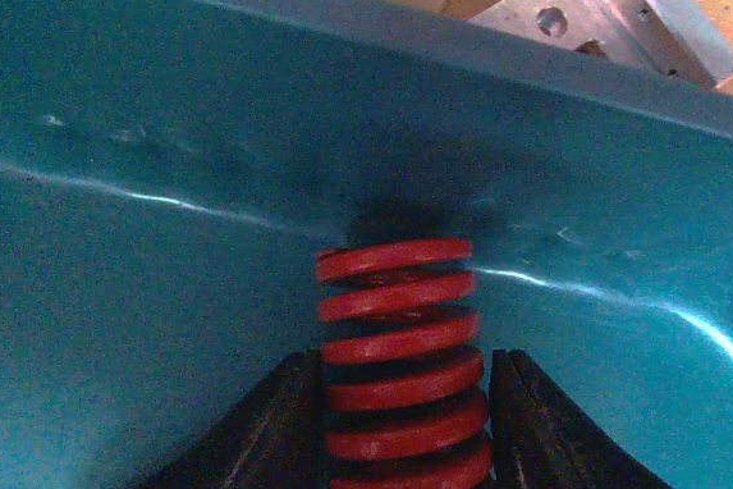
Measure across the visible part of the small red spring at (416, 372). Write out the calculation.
True size ≈ 2.3 cm
Opposite edges: (346, 378), (483, 368)
Size in the image = √((483 − 346)² + (378 − 368)²) = 137 px
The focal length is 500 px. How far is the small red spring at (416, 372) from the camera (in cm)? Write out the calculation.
Depth = focal length × true size / size in the image = 500 × 2.3 / 137 = 8.4 cm
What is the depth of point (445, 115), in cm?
6.0
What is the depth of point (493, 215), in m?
0.09
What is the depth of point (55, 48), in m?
0.06
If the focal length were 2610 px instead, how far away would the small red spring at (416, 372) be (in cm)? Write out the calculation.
Depth = focal length × true size / size in the image = 2610 × 2.3 / 137 = 43.8 cm
